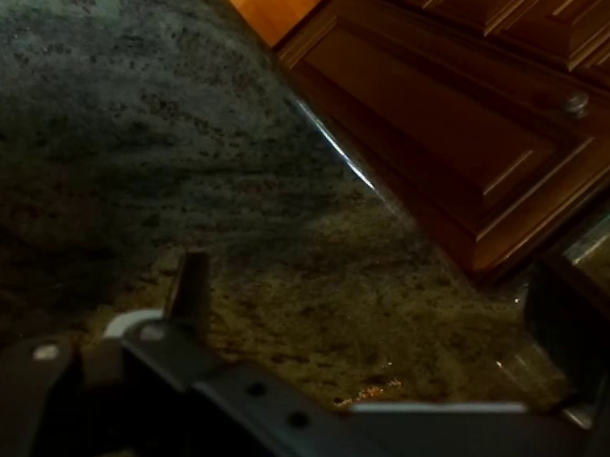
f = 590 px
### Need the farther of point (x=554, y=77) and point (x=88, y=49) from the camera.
point (x=554, y=77)

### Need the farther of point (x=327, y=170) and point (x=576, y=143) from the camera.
point (x=576, y=143)

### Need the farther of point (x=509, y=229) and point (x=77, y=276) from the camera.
point (x=509, y=229)

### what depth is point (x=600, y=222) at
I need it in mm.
600

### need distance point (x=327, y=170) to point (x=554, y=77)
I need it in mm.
461

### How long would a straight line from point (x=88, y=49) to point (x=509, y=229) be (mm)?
502

